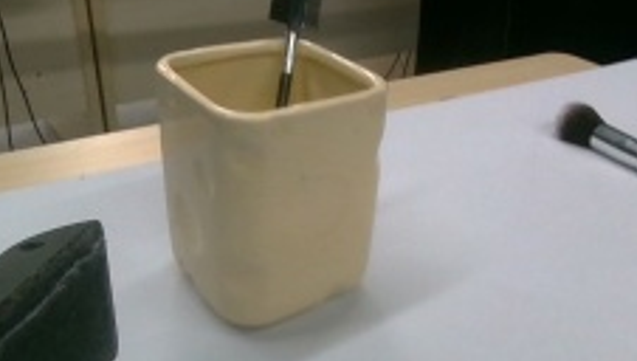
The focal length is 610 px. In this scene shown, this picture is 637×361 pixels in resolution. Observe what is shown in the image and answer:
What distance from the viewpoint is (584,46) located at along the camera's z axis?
133.6 centimetres

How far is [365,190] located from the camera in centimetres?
27.1

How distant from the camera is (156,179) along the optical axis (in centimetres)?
39.5

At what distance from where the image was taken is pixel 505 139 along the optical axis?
1.559 feet

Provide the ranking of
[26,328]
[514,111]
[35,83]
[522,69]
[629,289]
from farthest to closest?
[35,83]
[522,69]
[514,111]
[629,289]
[26,328]

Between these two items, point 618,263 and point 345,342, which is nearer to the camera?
point 345,342

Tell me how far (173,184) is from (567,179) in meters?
0.282

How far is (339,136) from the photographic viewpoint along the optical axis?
247mm

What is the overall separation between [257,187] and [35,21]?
1285 mm

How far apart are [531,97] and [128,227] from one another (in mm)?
383

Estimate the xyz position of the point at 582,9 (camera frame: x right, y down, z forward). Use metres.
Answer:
(0.573, -0.369, 1.318)

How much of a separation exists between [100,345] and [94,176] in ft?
1.082

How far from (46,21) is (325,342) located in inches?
50.75

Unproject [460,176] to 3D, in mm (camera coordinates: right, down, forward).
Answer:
(98, -3, 419)

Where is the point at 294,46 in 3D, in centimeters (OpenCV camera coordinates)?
(-1.1, -6.4, 29.9)

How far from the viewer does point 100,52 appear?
144.9 centimetres

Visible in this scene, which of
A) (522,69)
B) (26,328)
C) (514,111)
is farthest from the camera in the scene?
(522,69)

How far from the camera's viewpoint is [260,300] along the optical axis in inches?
10.48

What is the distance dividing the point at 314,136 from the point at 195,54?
0.078 m

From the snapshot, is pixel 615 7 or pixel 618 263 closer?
pixel 618 263

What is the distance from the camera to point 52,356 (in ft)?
0.241

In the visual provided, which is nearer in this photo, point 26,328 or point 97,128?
point 26,328

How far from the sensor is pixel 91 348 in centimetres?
8.2
